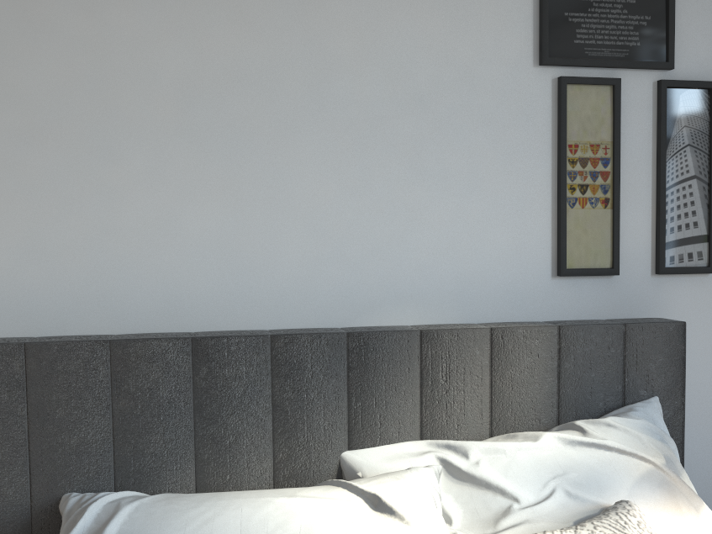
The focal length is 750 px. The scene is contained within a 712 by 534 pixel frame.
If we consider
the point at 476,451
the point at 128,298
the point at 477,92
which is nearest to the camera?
the point at 476,451

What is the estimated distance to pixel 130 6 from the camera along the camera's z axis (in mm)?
1711

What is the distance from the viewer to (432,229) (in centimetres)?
185

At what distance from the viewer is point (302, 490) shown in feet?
4.89

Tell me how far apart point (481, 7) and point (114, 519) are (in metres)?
1.43

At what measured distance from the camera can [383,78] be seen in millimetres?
1820

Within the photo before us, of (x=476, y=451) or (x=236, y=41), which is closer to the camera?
(x=476, y=451)

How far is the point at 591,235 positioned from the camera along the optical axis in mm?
1913

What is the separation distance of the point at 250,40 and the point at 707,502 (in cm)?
169

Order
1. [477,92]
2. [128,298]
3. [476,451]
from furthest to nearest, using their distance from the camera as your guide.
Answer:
[477,92] → [128,298] → [476,451]

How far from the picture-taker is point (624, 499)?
4.88 feet

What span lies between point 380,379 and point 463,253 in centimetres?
41

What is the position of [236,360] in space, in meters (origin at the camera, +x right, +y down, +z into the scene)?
(-0.26, 0.20, 1.61)

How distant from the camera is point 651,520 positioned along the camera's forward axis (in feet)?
4.79

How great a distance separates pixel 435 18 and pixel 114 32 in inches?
29.7

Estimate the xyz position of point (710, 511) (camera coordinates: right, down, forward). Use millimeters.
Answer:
(747, 515, 1552)

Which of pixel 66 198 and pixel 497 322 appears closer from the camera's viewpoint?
pixel 66 198

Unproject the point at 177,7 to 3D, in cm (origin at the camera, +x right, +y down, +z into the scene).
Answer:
(-41, -59, 173)

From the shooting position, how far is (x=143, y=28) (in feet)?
5.63

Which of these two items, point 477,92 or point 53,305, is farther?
point 477,92

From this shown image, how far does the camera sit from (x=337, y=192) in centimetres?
180

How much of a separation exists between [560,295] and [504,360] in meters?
0.30

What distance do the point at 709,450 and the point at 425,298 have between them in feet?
2.96
